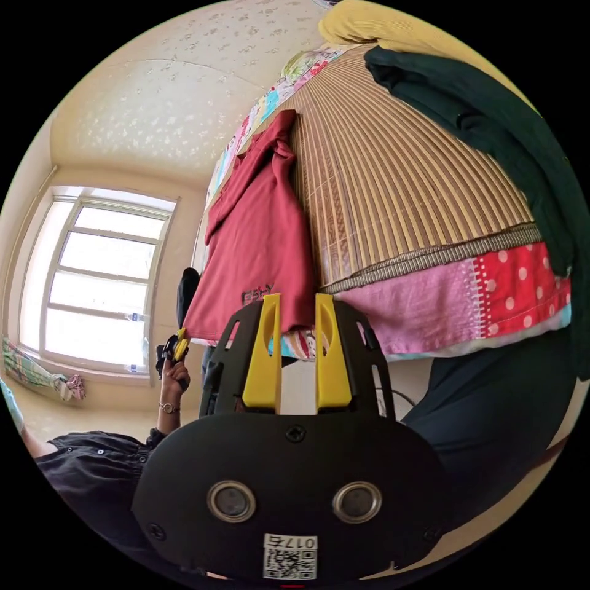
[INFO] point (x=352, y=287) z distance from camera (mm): 163
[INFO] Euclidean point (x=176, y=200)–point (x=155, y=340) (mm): 1586
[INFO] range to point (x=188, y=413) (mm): 1356
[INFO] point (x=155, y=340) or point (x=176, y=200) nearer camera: point (x=155, y=340)
